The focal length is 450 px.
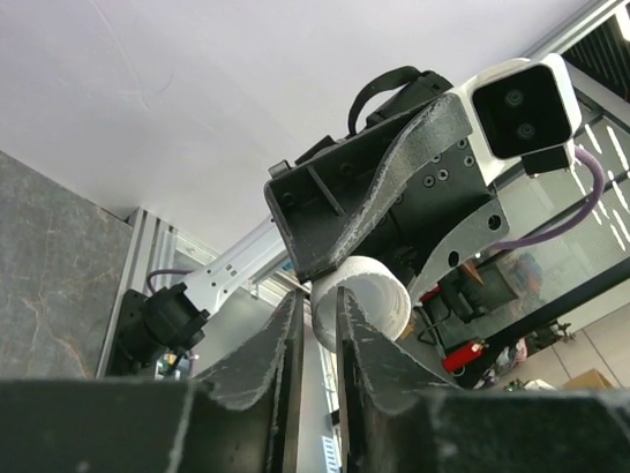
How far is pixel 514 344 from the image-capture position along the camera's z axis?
11.838 feet

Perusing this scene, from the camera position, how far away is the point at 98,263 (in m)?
0.726

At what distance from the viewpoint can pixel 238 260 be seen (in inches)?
23.75

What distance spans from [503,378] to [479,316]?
1.739ft

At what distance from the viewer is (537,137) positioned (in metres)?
0.227

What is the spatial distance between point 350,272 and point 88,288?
2.126 ft

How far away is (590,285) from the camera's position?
343.9 cm

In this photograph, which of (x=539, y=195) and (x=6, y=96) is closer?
(x=6, y=96)

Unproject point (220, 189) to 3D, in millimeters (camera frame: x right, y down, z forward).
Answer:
(-184, -92, 887)

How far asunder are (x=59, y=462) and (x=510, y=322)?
13.382 ft

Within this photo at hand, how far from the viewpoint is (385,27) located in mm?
727

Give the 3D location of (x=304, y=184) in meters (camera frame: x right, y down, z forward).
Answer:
(-0.005, -0.024, 0.209)

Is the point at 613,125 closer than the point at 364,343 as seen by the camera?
No

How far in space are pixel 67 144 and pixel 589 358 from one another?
3.671m

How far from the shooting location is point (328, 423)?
93.4 centimetres

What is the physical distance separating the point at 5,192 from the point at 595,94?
4616 mm

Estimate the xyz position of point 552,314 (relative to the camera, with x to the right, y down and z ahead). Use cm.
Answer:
(187.7, 61.6, 352.4)

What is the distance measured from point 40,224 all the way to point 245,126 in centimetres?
36.0

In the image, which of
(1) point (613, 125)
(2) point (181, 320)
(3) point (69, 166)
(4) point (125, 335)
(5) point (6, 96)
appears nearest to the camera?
(2) point (181, 320)

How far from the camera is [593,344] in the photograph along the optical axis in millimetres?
3321

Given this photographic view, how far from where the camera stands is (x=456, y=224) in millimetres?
215

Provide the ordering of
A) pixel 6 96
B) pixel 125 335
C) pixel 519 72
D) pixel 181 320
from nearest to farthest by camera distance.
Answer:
pixel 519 72 < pixel 181 320 < pixel 125 335 < pixel 6 96

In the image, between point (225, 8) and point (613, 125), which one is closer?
point (225, 8)
